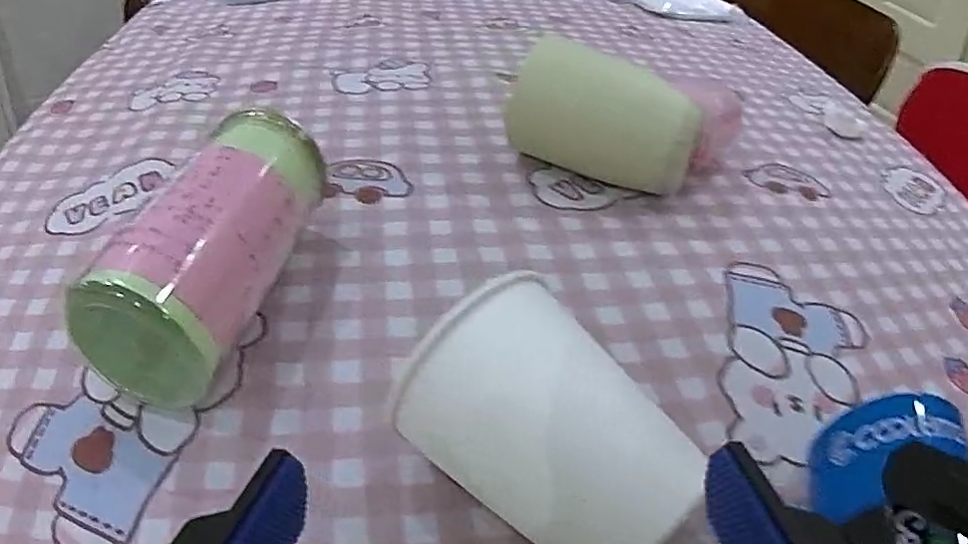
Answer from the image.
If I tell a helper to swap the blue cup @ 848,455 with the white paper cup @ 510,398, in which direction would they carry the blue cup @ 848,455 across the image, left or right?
left
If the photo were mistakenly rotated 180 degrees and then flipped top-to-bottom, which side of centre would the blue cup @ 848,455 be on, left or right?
left
